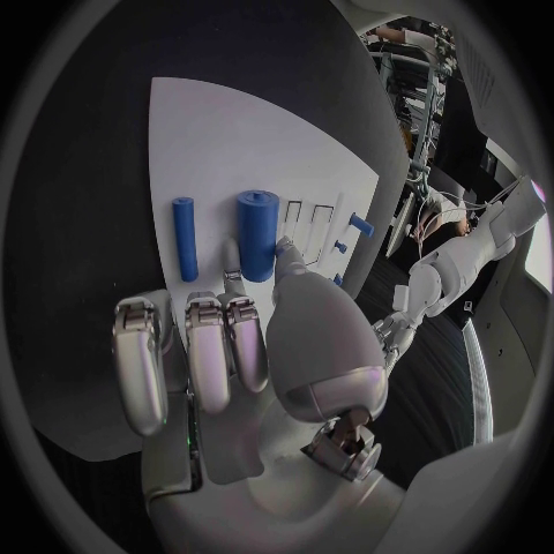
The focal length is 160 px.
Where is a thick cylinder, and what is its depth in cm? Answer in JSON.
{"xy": [257, 234], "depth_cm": 11.6}
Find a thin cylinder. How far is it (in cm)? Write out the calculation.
Location: (184, 239)
Edge pixels: (182, 197), (188, 281)
Apparent size = √((188 - 182)² + (281 - 197)²) = 84 px
True size ≈ 5.2 cm
Distance from the camera = focal length · true size / apparent size = 160 · 5.2 / 84 = 9.9 cm
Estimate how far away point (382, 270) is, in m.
1.808
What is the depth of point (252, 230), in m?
0.114
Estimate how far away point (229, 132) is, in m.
0.090
